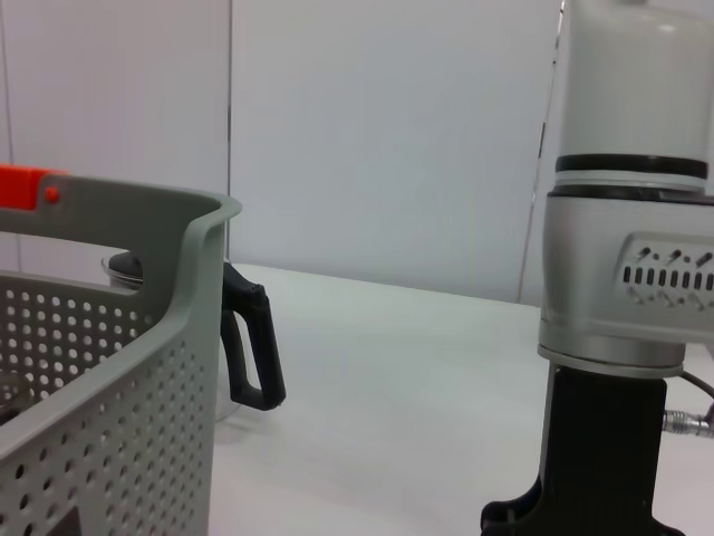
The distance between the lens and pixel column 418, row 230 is 85.6 cm.
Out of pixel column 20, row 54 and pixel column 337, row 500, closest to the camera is pixel column 337, row 500.
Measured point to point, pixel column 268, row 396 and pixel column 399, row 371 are 17.1 cm apart.
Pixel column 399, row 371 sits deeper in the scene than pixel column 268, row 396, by 13.6 cm.
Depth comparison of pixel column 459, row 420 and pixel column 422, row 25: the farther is pixel column 422, row 25.
